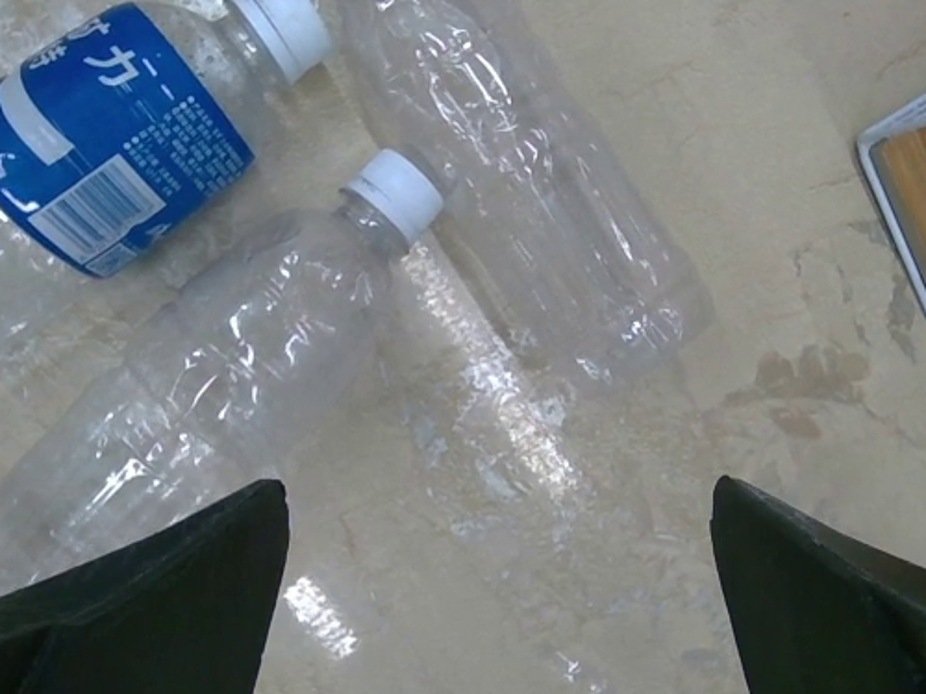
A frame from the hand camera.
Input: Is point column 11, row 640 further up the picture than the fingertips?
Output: No
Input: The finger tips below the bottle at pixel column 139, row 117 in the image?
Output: Yes
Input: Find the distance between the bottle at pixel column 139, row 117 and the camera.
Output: 216 mm
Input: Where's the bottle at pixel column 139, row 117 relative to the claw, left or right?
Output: Left
